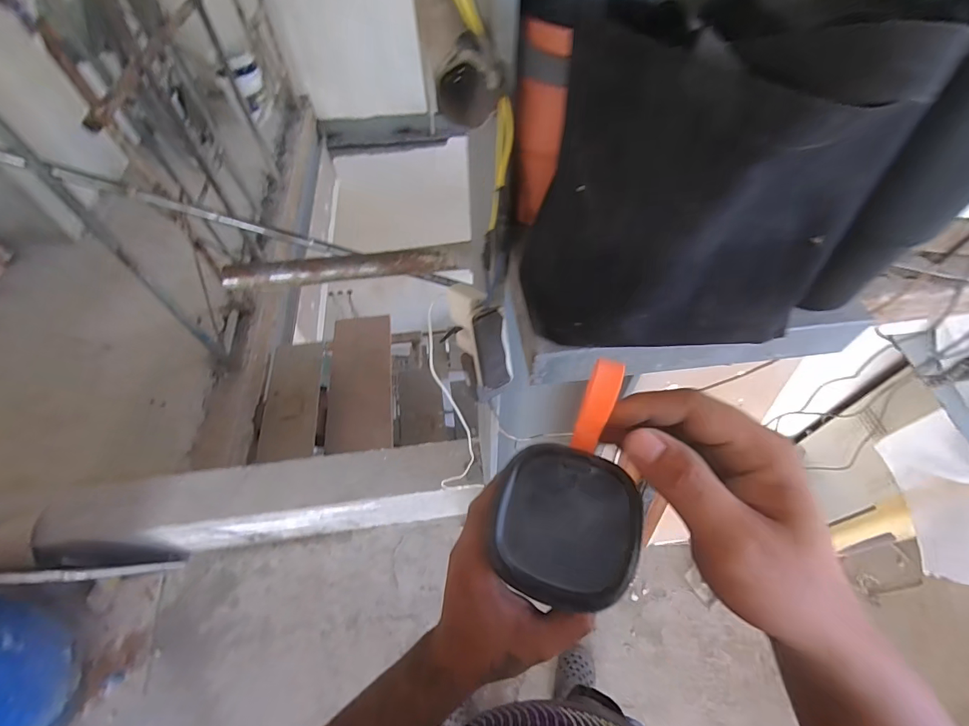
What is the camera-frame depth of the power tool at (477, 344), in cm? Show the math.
Edges: (465, 283), (492, 396)
Physical size across the view ~ 14.5 cm
Size in pixels = sqrt((492 - 465)**2 + (396 - 283)**2) = 116 px
Focal length ~ 420 px
Depth = focal length * physical size / size in pixels = 420 * 14.5 / 116 = 52.5 cm
